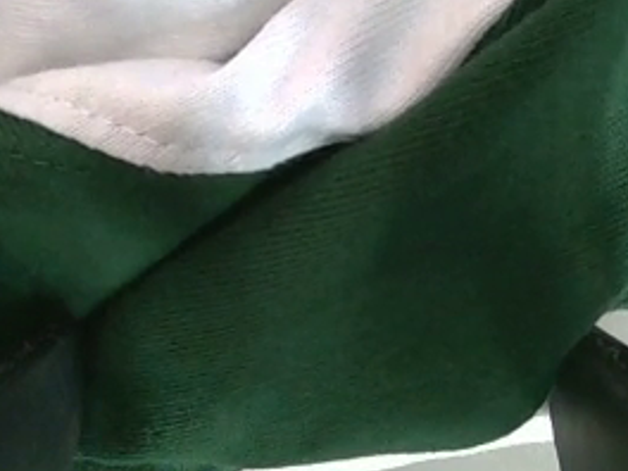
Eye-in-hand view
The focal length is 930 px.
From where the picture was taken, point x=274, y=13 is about 110 millimeters away.
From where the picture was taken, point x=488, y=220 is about 117 millimeters away.
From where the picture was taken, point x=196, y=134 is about 111 millimeters away.
